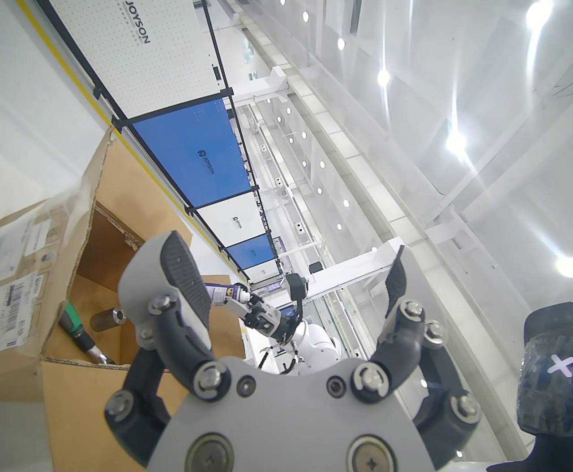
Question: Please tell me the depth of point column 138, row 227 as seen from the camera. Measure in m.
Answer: 0.39m

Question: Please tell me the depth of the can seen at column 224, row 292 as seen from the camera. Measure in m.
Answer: 0.46m

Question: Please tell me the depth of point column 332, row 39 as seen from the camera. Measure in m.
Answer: 6.26m

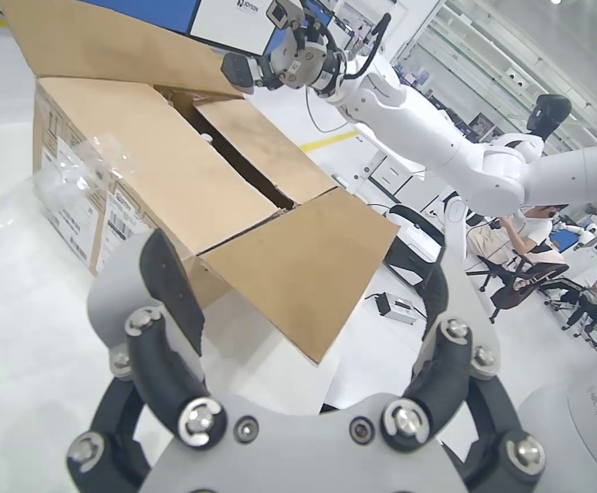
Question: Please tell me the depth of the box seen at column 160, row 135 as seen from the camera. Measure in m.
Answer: 0.27m

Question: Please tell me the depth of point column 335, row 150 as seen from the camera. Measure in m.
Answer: 3.33m

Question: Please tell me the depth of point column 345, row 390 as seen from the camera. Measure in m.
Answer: 0.82m

